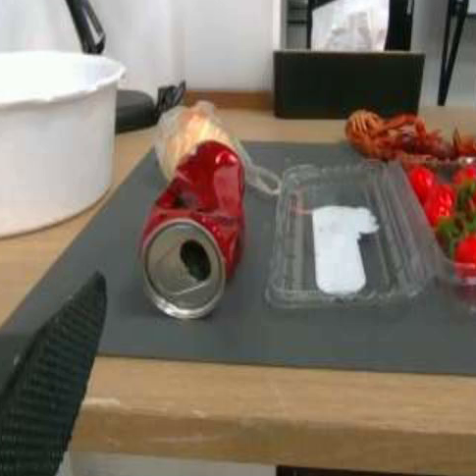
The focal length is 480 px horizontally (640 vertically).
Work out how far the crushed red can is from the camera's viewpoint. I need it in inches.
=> About 11.3 in.
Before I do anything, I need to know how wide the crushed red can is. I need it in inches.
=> Approximately 2.4 in.
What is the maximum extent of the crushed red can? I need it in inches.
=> I'd say 5.1 in.
